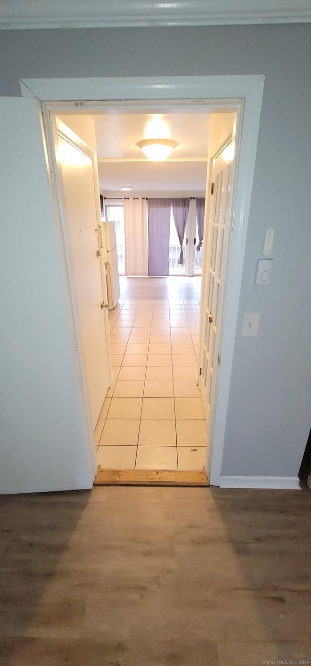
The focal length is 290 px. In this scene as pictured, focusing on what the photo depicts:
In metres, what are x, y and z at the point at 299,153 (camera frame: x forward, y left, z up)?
(1.14, -0.57, 0.70)

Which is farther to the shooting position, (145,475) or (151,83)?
(145,475)

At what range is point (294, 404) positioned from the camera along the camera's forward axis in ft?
5.19

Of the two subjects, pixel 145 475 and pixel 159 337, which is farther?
pixel 159 337

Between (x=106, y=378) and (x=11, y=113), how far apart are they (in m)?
1.99

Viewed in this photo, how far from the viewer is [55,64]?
3.46 ft

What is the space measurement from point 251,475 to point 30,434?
1319 millimetres

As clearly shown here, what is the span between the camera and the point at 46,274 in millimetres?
1277

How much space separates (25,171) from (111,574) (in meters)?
1.79

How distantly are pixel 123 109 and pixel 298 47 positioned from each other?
0.65 m

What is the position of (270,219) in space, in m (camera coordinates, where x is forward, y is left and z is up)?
(1.23, -0.49, 0.48)

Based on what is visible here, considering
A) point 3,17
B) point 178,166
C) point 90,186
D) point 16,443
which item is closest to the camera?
point 3,17

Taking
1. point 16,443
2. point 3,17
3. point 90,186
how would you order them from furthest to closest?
point 90,186
point 16,443
point 3,17

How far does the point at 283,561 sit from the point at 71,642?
99cm

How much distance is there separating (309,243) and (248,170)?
412mm

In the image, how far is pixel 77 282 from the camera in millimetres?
1678

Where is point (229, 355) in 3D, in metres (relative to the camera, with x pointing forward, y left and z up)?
(1.46, -0.37, -0.11)

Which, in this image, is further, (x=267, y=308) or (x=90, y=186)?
(x=90, y=186)

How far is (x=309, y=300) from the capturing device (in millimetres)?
1361

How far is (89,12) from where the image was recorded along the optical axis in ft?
3.18

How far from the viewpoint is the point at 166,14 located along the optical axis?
97cm

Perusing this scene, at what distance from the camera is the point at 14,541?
4.93 ft

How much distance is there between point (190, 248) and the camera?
7938mm
